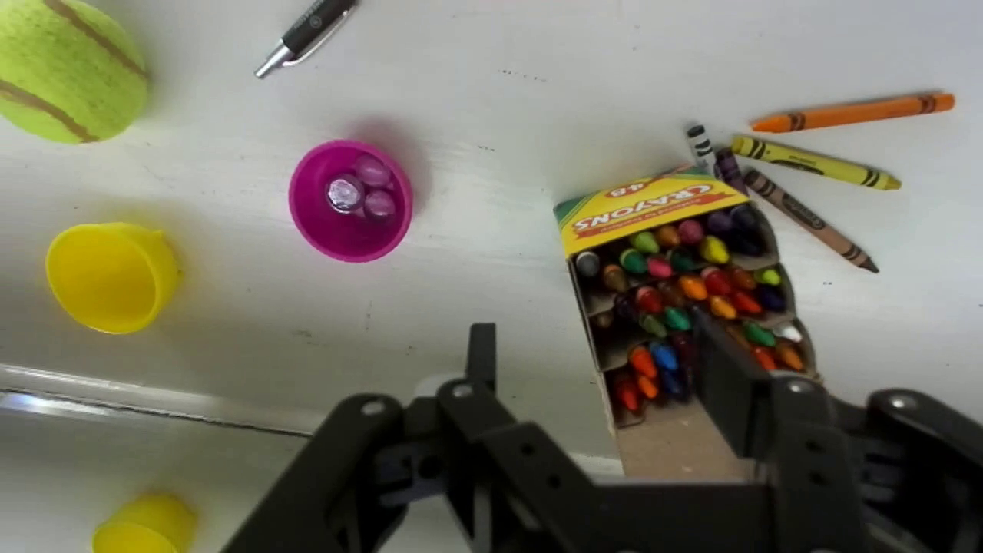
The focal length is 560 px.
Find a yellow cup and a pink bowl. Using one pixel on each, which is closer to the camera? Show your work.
Yellow cup: pixel (110, 276), depth ≈ 31.3 cm
Pink bowl: pixel (307, 210), depth ≈ 28.0 cm
Compare the depths: 28.0 < 31.3
Closer to the camera: pink bowl
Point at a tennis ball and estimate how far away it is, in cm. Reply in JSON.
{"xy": [69, 74], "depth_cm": 23.2}
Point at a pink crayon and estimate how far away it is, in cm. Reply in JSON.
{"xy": [658, 266], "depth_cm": 20.6}
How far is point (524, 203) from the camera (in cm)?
30.0
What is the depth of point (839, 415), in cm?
11.9
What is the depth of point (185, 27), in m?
0.276
